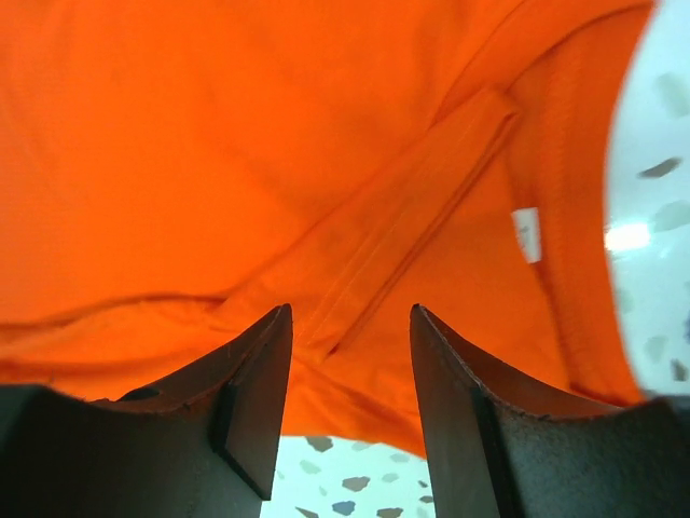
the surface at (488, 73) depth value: 17.4 centimeters
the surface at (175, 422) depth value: 5.4 centimeters
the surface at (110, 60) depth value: 21.9 centimeters
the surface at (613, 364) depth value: 20.4 centimeters
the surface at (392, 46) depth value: 18.2 centimeters
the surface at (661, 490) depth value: 3.4 centimeters
